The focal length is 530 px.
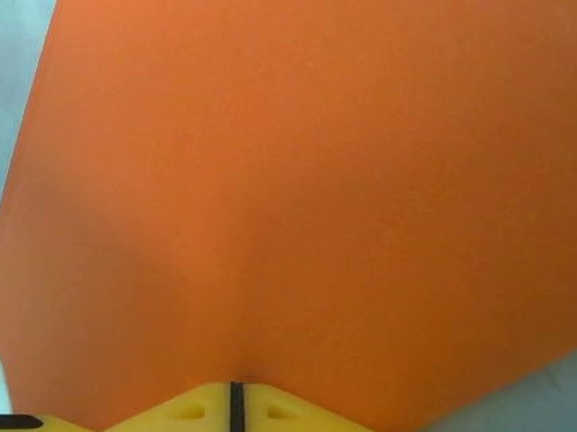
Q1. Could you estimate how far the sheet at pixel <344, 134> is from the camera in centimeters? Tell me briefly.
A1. 6.9 cm, roughly.

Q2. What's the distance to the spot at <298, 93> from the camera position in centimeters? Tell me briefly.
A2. About 7.1 cm.

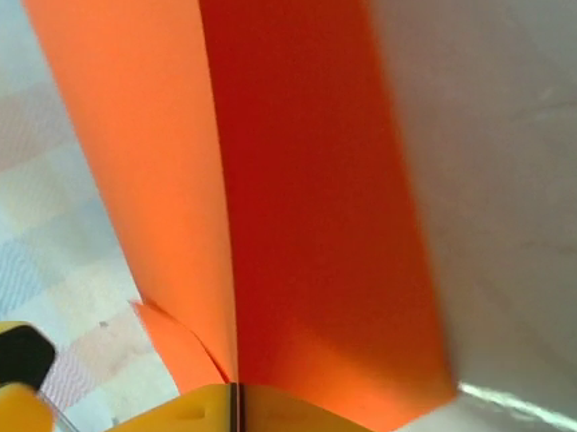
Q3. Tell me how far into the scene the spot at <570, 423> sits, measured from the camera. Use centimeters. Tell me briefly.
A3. Estimated at 7.5 cm.

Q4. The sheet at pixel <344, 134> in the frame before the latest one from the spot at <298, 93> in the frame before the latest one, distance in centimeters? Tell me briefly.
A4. About 0.9 cm.

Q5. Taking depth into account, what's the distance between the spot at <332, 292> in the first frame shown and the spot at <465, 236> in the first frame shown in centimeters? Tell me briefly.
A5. 2.1 cm or so.

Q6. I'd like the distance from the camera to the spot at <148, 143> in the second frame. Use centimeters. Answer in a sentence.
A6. It's 11.1 cm away.

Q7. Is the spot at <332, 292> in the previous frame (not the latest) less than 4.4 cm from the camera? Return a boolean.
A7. False

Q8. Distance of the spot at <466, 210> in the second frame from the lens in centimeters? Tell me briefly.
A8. Roughly 7.0 cm from the viewpoint.

